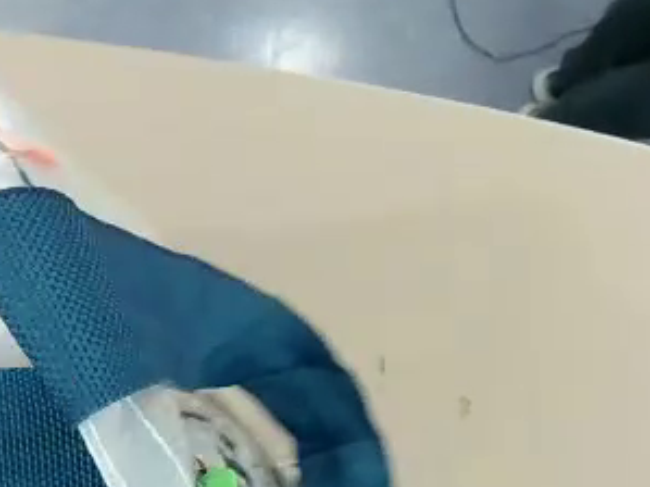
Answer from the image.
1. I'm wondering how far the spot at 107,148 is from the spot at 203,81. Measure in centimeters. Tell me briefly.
About 7.1 cm, straight-line.
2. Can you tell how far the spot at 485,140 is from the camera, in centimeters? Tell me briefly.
50.1 cm from the camera.
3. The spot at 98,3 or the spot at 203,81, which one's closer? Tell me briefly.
That's the spot at 203,81.
